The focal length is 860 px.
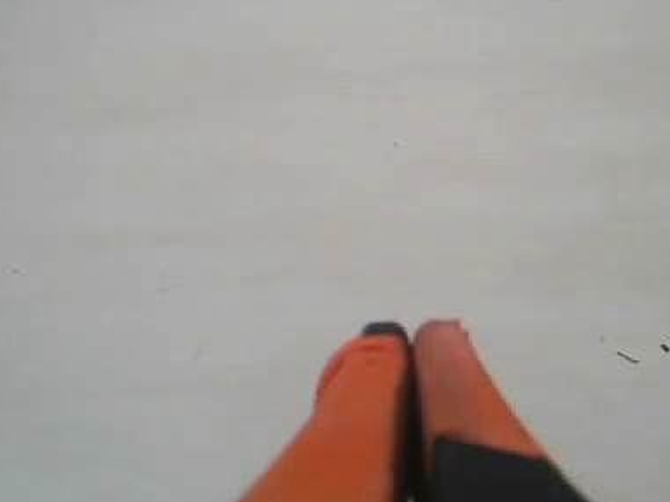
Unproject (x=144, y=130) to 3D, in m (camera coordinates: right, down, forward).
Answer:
(-0.102, -0.065, 0.468)

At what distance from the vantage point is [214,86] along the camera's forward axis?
1.647ft

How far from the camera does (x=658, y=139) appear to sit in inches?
18.27

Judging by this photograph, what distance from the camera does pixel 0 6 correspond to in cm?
57.7

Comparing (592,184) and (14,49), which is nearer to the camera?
(592,184)

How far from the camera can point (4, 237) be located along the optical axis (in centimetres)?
40.4

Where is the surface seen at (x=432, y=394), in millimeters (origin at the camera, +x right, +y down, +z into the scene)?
(11, 16, 96)

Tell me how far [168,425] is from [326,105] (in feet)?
0.734

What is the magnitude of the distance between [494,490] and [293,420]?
0.254m

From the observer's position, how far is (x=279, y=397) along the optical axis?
1.099 ft

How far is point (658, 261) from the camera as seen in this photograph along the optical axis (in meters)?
0.389

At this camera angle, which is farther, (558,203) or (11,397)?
(558,203)

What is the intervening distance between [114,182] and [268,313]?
0.396 ft

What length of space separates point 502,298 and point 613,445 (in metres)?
0.080

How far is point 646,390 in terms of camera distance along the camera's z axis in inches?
13.19

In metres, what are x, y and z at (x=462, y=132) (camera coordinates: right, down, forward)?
(0.070, -0.065, 0.468)

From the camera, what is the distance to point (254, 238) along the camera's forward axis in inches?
15.85

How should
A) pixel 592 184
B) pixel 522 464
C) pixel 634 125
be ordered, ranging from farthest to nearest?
1. pixel 634 125
2. pixel 592 184
3. pixel 522 464

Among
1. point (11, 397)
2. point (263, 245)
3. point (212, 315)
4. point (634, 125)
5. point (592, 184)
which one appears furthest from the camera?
point (634, 125)

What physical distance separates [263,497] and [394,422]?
0.060 ft

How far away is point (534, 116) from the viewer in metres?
0.480

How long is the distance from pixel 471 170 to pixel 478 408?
358 millimetres

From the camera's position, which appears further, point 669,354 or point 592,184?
point 592,184
